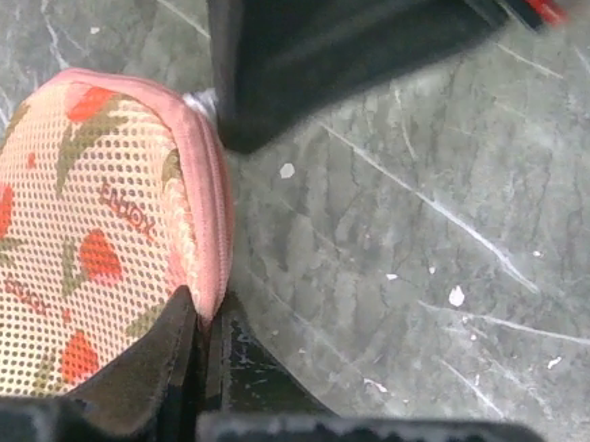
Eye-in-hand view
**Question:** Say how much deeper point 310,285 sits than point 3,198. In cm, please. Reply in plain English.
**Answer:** 7.1 cm, approximately.

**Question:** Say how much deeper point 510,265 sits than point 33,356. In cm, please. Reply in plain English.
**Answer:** 6.8 cm, approximately.

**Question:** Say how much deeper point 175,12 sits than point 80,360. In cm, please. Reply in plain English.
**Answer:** 11.3 cm, approximately.

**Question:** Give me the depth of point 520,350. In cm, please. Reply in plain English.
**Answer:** 25.5 cm from the camera.

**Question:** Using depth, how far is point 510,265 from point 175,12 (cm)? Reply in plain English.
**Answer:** That's roughly 20.2 cm.

